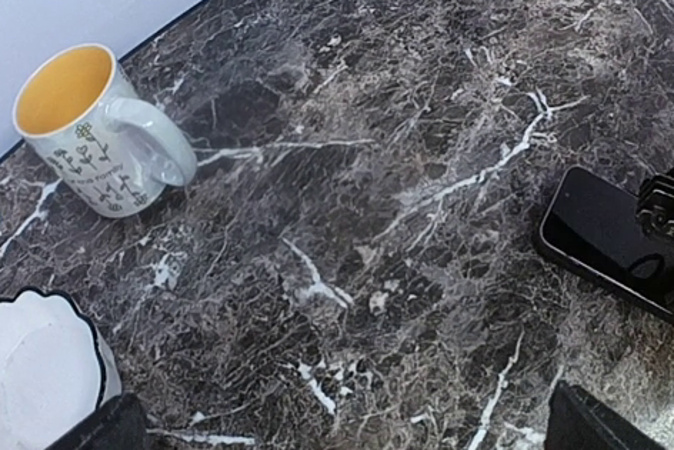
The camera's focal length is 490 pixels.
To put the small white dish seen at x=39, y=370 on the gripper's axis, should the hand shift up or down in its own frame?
It's down.
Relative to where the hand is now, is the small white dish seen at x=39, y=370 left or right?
That's left.
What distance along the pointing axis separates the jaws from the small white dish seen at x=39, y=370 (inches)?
That'd be 5.8in.
